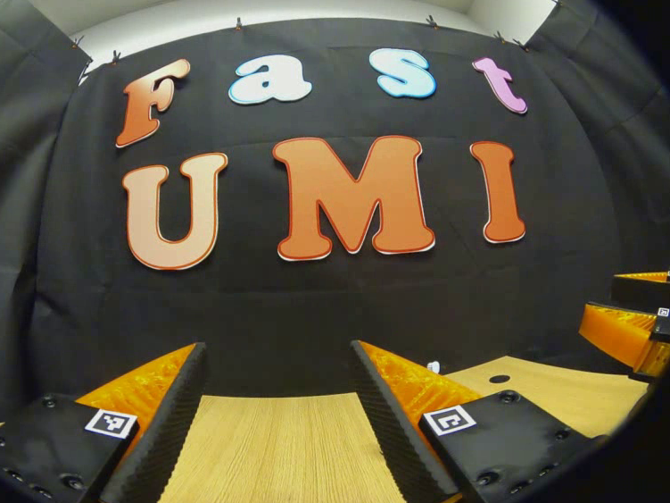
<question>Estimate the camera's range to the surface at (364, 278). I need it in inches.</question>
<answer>7.3</answer>
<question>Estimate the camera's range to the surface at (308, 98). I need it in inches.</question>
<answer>7.6</answer>
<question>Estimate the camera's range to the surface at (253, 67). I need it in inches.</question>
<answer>7.6</answer>
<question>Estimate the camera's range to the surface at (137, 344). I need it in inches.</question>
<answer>6.7</answer>
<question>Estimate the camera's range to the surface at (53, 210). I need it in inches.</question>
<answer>6.5</answer>
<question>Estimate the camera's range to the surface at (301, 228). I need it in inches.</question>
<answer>7.1</answer>
